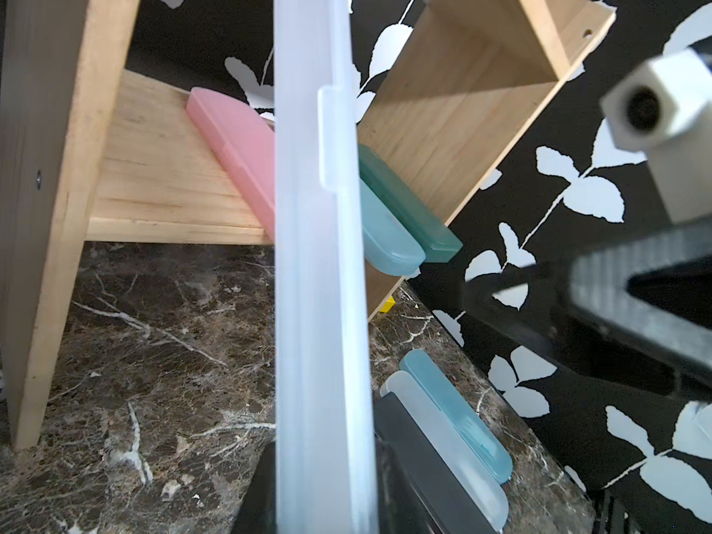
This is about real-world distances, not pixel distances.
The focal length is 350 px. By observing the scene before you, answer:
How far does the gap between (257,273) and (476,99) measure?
380 mm

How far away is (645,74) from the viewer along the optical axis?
15.4 centimetres

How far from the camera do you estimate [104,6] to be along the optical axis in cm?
11.5

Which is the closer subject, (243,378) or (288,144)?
(288,144)

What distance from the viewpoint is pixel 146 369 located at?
1.136ft

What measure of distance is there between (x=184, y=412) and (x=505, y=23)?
449 mm

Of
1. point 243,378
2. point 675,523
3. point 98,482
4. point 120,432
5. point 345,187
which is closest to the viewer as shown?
point 345,187

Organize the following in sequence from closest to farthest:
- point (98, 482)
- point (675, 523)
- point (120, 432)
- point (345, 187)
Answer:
point (345, 187), point (98, 482), point (120, 432), point (675, 523)

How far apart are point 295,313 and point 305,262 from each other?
0.010 metres

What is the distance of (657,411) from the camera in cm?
65.2

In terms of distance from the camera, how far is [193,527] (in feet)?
0.925

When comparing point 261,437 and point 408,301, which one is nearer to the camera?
point 261,437

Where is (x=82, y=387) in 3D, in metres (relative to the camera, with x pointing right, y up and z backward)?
(-0.245, -0.101, -0.302)

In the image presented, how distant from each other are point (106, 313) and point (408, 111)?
0.428 meters

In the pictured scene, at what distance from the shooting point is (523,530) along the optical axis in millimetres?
497

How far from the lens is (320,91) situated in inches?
3.10

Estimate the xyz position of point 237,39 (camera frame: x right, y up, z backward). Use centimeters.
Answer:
(-16.5, 29.4, -47.1)

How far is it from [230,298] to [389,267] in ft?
0.896

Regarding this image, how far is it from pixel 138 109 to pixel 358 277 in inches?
10.43

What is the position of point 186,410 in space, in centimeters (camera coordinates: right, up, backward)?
(-17.0, -13.4, -34.2)

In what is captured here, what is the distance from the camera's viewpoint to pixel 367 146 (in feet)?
1.677

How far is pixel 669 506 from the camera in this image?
64.6cm

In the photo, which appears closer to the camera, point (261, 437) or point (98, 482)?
point (98, 482)
